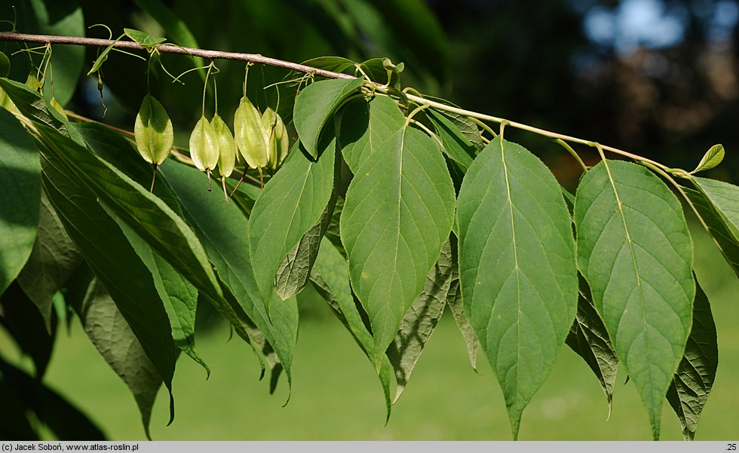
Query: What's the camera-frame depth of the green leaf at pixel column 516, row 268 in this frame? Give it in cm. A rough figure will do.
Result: 45 cm.
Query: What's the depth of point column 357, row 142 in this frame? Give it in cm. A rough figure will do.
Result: 51 cm.
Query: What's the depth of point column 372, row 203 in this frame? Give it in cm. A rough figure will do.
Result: 47 cm.
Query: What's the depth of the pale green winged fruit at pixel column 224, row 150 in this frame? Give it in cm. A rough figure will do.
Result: 53 cm.
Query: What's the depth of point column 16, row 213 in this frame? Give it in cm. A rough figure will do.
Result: 45 cm.
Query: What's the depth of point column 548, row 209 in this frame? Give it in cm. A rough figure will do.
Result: 47 cm.
